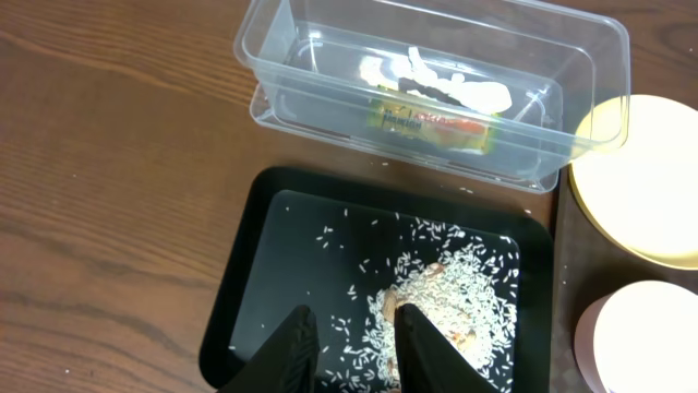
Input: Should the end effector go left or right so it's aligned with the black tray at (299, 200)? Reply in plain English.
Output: With respect to the fingers, the black tray is located on the left.
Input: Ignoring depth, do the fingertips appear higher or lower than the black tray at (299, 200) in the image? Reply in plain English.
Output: In the image, the fingertips appear lower than the black tray at (299, 200).
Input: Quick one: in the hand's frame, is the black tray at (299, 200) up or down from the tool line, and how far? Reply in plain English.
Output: In the gripper's own frame, the vertical correction needed to align with the black tray at (299, 200) is 3.3 in down.
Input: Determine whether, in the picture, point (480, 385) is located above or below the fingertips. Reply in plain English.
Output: Point (480, 385) appears below the fingertips in the picture.
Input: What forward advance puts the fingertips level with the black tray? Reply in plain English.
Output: Along the gripper's pointing direction, the black tray lies ahead of the fingertips by 9.5 in.
